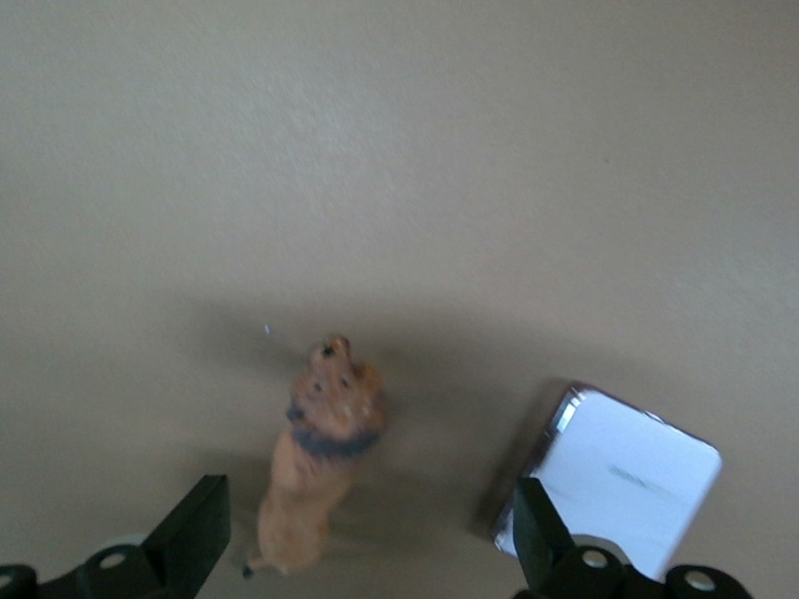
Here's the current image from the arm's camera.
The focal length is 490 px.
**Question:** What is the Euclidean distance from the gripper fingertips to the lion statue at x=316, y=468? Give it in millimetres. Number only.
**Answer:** 27

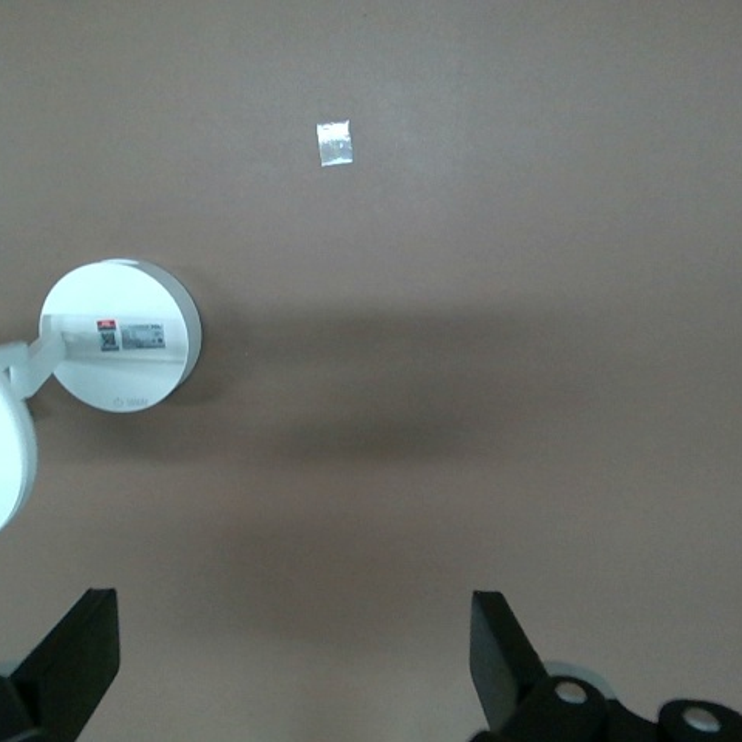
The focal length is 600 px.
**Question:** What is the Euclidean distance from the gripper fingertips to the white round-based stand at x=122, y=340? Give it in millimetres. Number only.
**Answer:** 352

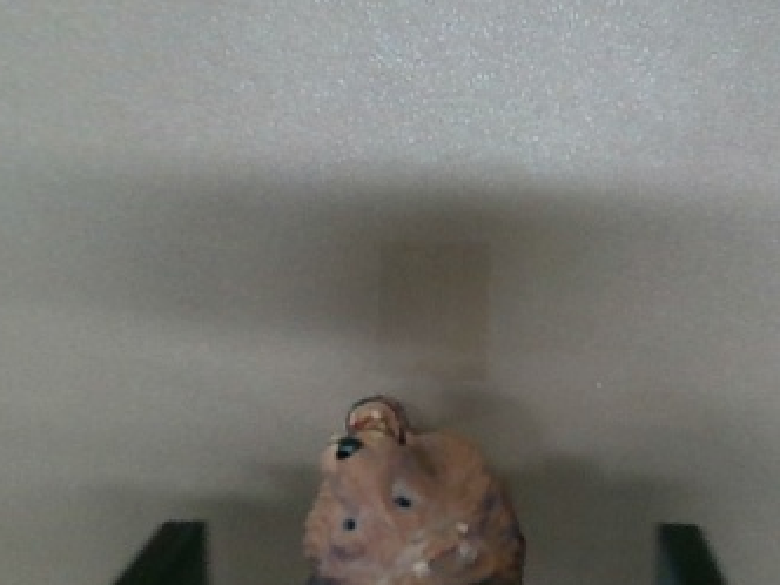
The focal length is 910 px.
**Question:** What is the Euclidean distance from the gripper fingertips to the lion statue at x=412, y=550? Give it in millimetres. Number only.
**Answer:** 42

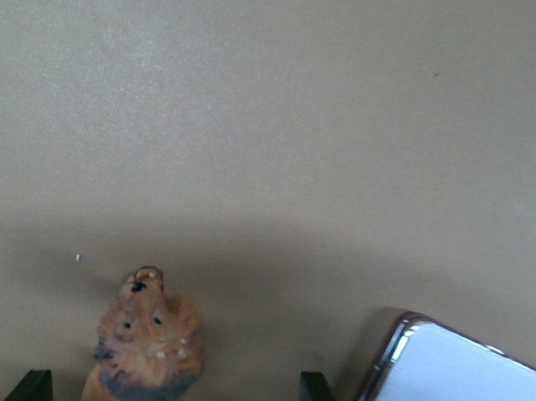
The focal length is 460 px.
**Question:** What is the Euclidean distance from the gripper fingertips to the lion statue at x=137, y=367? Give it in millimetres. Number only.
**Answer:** 25

